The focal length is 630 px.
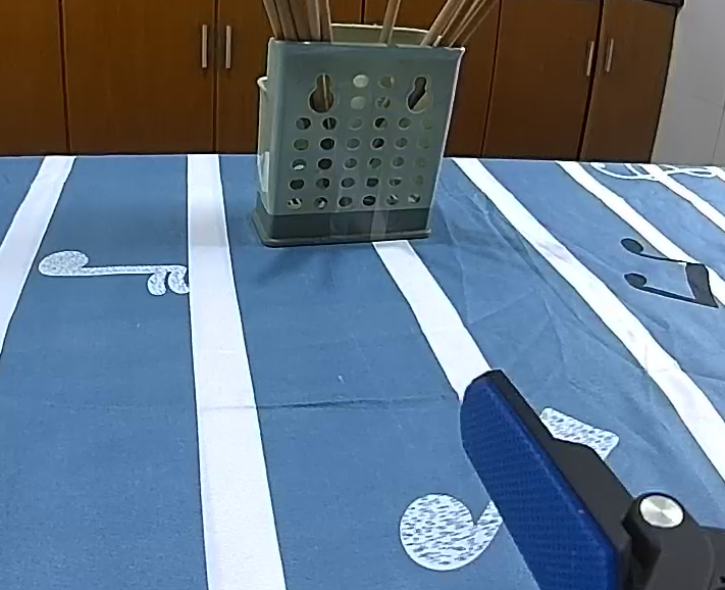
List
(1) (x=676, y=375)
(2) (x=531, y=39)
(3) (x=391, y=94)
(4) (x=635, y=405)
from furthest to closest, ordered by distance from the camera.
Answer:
(2) (x=531, y=39) > (3) (x=391, y=94) > (1) (x=676, y=375) > (4) (x=635, y=405)

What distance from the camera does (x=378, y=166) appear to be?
1.415 ft

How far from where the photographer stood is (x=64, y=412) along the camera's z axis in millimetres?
269

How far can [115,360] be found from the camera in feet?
1.01

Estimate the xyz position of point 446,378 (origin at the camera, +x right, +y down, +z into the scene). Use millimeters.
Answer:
(46, 45, 337)

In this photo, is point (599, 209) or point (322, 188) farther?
point (599, 209)

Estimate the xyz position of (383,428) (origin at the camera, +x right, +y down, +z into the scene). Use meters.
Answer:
(0.012, 0.064, 0.300)

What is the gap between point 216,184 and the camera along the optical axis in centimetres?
50.7

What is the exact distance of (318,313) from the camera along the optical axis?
14.66 inches

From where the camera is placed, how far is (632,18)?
1.78 m

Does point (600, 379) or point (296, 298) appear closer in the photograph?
point (600, 379)

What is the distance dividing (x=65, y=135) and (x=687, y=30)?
1.99 metres

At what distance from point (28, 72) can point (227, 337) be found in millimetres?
1307

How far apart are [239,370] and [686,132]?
207.7cm

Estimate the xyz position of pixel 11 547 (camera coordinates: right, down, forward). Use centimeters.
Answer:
(-12.6, 10.3, 20.2)

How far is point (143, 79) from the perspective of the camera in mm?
1401

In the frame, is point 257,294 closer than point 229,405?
No

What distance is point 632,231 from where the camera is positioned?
541 mm

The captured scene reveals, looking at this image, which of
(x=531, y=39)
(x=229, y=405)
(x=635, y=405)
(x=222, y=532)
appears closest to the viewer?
(x=222, y=532)

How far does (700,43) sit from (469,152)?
92.5cm

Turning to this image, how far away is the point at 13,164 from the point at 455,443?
0.44 meters

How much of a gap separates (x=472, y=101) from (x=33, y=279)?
5.184 ft

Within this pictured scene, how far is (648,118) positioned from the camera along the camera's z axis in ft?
6.59
